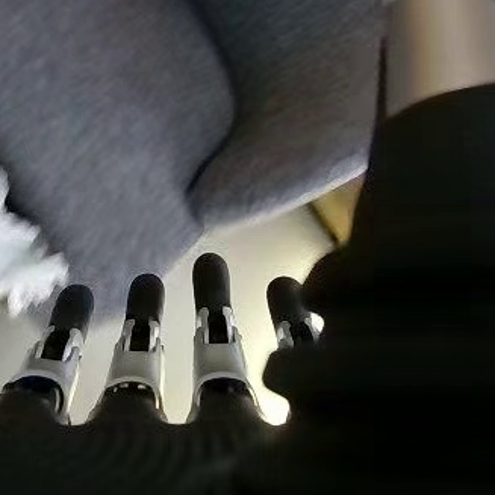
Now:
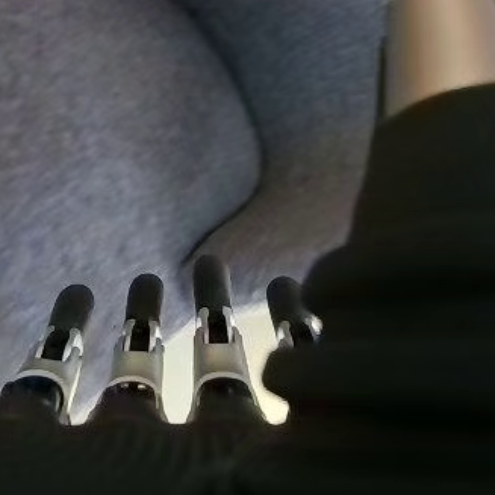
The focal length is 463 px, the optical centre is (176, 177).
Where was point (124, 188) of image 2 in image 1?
[140, 131]
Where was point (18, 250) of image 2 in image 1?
[73, 191]
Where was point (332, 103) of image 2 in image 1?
[295, 39]
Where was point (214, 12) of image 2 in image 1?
out of view
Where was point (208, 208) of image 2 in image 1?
[203, 142]
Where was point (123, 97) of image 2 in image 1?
[123, 50]
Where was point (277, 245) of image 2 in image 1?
[273, 166]
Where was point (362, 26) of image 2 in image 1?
out of view
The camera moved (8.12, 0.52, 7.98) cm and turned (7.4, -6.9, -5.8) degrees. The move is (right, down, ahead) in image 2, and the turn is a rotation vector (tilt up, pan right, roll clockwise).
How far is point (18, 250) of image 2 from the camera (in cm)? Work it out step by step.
Same point in image 1: (73, 191)
Lens distortion: small
With the camera's turn undone = (73, 191) rotated by (-7.4, 6.9, 5.8) degrees = (126, 243)
Shift in x = 126 - 18 = 108 px
Pixels from centre = 126 - 176 = -50 px
Depth = (focal length * move right - pixels from centre * move ahead) / shift = (463 * 8.12 - (-50) * 7.98) / 108 = (3759.56 - (-399)) / 108 = 4158.56 / 108 = 38.5 cm
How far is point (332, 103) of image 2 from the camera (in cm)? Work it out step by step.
Same point in image 1: (295, 39)
Lens distortion: small
With the camera's turn undone = (295, 39) rotated by (-7.4, 6.9, 5.8) degrees = (363, 113)
Shift in x = 363 - 332 = 31 px
Pixels from centre = 363 - 176 = 187 px
Depth = (focal length * move right - pixels from centre * move ahead) / shift = (463 * 8.12 - 187 * 7.98) / 31 = (3759.56 - 1492.26) / 31 = 2267.3 / 31 = 73.1 cm
